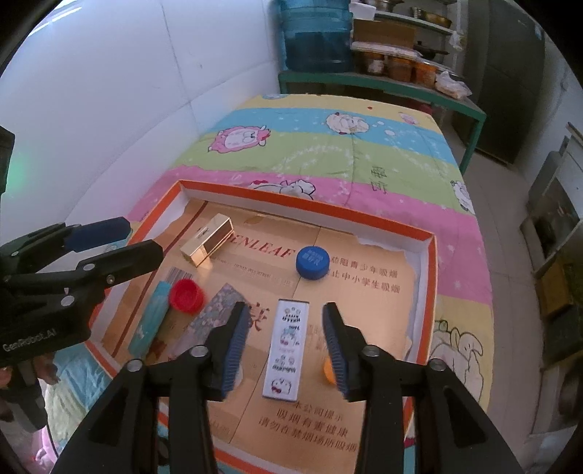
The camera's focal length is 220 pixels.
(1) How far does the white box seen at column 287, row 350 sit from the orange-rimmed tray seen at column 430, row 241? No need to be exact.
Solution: 0.16m
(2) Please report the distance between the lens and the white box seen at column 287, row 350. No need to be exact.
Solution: 0.15m
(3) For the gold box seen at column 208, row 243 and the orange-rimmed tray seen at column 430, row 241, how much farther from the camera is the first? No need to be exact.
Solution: 0.03m
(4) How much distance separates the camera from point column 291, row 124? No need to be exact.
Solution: 0.38m
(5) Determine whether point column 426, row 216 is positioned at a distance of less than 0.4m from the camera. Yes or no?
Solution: Yes
